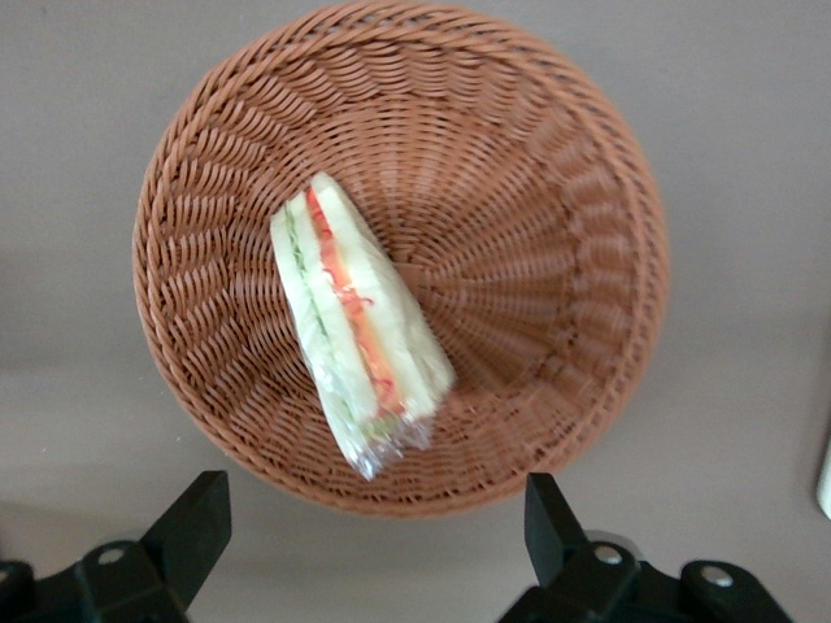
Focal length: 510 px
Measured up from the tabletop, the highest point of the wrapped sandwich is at 0.13 meters.
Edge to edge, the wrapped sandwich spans 0.06 meters.
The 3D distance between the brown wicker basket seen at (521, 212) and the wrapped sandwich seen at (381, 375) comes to 0.14 meters.
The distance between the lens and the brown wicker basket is 0.30 meters.
